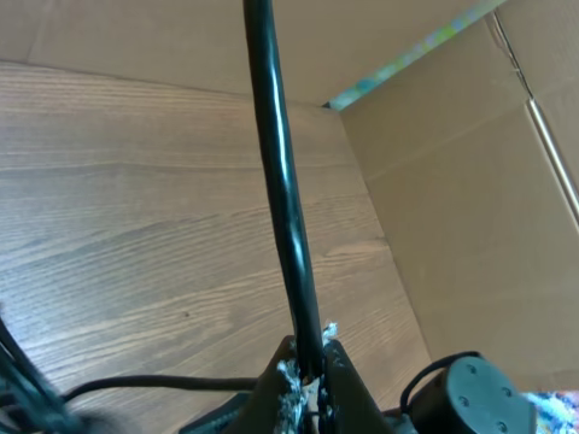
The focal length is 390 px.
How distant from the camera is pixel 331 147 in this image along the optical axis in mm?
1027

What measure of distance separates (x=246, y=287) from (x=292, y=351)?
0.626 m

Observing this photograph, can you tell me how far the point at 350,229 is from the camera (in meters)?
0.958

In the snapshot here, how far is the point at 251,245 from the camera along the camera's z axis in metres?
0.738

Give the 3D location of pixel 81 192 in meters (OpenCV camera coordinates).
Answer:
(-0.291, -0.035, 0.569)

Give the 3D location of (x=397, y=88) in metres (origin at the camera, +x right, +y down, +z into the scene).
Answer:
(0.279, -0.331, 0.989)

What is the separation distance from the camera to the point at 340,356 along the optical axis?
0.079m

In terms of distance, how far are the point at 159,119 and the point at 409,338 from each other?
76.1 centimetres

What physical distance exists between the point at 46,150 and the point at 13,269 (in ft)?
0.559

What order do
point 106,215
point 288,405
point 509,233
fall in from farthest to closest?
point 509,233
point 106,215
point 288,405

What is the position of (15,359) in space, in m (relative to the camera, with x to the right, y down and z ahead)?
(-0.305, 0.159, 0.455)

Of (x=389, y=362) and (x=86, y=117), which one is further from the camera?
(x=389, y=362)

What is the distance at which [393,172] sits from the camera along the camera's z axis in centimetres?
102.3

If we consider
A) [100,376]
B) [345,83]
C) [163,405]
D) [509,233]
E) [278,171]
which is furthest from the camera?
[345,83]

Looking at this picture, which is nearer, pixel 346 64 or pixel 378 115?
pixel 346 64

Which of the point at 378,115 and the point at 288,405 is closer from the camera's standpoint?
the point at 288,405

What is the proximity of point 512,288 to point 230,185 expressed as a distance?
0.668 m

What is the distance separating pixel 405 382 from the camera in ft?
2.949

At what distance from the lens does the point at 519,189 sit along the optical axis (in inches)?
32.52

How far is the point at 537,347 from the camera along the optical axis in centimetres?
83.7

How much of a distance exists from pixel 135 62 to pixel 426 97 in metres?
0.655

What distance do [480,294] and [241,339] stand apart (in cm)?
59.3

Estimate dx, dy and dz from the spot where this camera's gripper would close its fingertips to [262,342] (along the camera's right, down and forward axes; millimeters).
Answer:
(-51, 183, 583)

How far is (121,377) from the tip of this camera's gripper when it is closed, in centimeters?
50.9

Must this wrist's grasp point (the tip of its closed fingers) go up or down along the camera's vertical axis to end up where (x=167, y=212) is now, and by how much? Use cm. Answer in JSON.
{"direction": "up", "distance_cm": 4.1}

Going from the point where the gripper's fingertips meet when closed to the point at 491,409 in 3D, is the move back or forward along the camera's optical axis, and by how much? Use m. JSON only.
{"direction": "forward", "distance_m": 0.154}

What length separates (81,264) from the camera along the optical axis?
53.6 centimetres
